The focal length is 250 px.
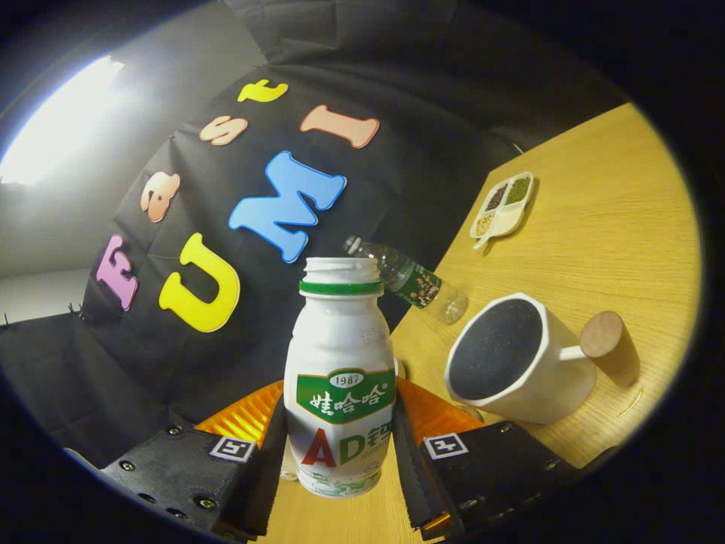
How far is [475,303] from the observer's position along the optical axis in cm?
35.4

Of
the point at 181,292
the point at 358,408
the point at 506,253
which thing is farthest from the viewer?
the point at 181,292

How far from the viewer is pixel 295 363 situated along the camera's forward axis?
101 mm

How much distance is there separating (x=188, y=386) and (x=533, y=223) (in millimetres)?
1109

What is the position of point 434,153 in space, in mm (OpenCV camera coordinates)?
(256, -473, 744)

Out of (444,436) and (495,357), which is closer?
(444,436)

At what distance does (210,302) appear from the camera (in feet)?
2.244

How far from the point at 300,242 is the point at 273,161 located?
13.74 inches

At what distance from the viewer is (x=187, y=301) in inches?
26.65

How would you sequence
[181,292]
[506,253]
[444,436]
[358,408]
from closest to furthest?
[444,436], [358,408], [506,253], [181,292]

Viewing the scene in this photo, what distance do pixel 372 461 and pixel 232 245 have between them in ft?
2.496

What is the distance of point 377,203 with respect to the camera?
729mm

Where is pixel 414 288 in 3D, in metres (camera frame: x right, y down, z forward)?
(0.076, 0.026, 0.350)

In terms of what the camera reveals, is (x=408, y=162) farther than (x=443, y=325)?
Yes

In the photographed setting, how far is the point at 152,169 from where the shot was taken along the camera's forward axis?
0.685 metres

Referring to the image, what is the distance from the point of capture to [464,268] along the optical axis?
0.480 m

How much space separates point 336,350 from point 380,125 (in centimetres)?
90.8

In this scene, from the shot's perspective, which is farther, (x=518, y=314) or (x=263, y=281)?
(x=263, y=281)

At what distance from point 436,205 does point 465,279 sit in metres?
0.393

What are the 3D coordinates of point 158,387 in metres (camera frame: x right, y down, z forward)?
(-0.812, 0.529, 0.628)

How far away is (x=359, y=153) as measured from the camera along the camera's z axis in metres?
0.732

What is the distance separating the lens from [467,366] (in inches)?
4.91

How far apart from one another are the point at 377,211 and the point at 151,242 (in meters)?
0.840
